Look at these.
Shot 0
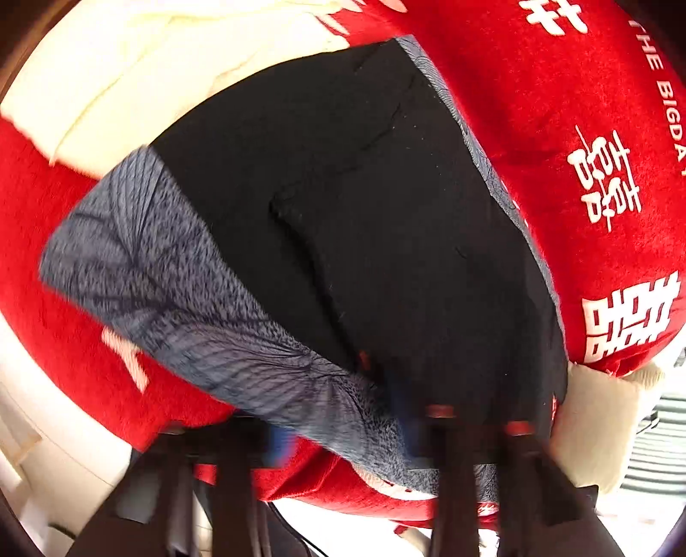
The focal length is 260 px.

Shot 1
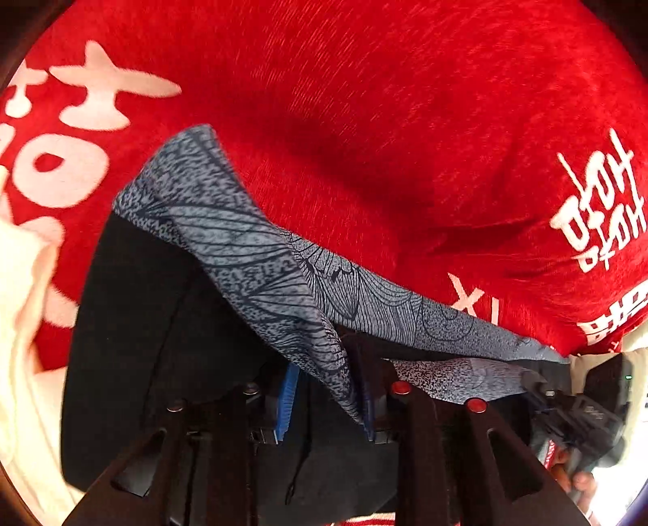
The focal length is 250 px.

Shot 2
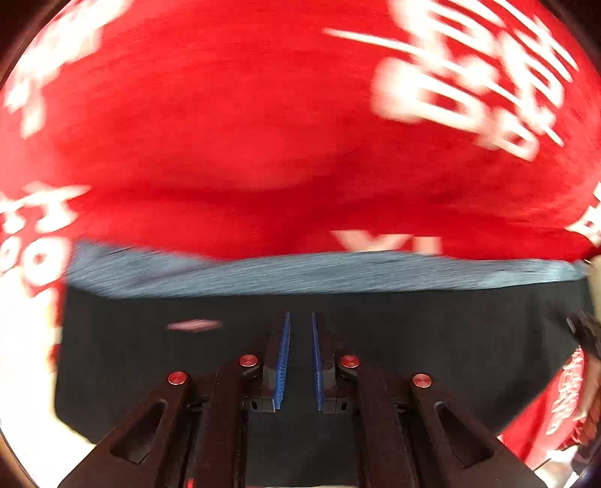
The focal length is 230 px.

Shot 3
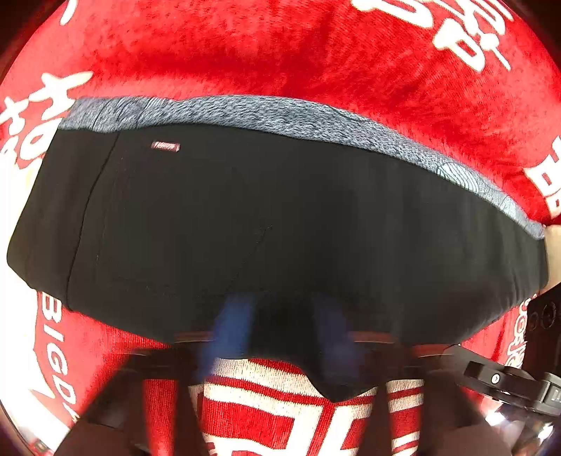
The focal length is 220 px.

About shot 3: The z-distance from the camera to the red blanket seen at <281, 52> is 130 mm.
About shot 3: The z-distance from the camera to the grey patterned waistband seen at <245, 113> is 154 mm.
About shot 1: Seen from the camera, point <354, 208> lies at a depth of 172 mm.
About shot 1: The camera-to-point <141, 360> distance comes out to 104 mm.
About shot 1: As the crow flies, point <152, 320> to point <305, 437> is 111 mm.
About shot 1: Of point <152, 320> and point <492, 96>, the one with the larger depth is point <152, 320>.
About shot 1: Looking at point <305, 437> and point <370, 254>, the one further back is point <370, 254>.
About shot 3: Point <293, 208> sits 156 mm from the camera.
